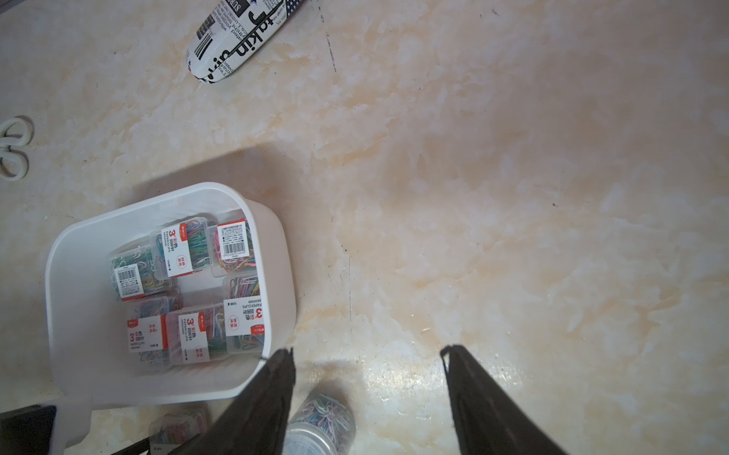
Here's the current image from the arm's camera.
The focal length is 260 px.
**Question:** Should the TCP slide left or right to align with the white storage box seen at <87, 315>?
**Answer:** left

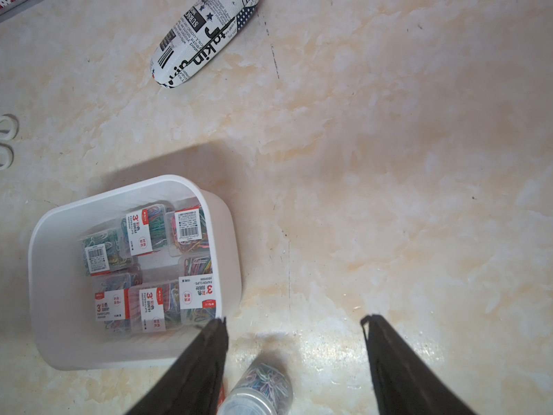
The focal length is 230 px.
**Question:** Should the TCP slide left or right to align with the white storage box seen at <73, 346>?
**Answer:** left

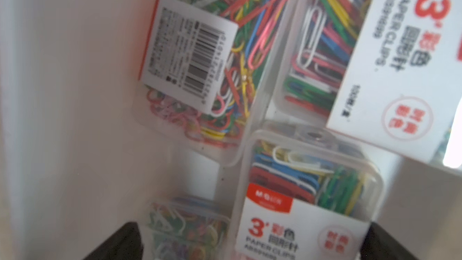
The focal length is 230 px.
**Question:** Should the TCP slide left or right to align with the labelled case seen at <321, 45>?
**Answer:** right

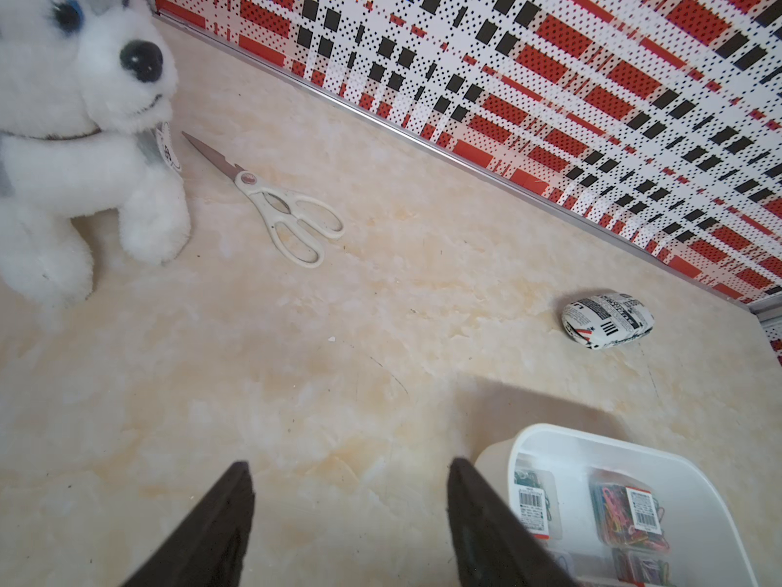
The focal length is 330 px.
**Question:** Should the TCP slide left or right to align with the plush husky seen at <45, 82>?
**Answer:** left

